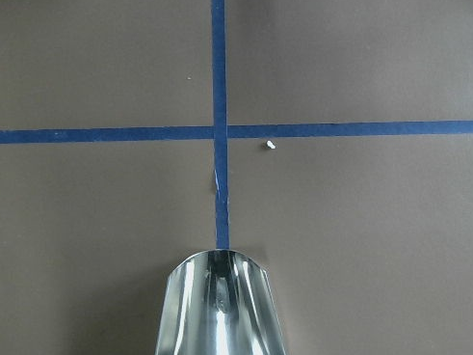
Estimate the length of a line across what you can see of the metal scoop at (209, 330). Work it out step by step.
Actual size ≈ 8.5 cm
Edges: (159, 330), (279, 330)
Size in pixels = 279 − 159 = 120 px
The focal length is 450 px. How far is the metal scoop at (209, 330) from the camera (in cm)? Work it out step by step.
Depth = focal length × actual size / size in pixels = 450 × 8.5 / 120 = 31.9 cm
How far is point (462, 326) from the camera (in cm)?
34.3
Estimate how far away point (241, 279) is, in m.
0.327
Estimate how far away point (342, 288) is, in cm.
34.0
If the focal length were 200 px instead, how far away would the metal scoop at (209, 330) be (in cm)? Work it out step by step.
Depth = focal length × actual size / size in pixels = 200 × 8.5 / 120 = 14.2 cm
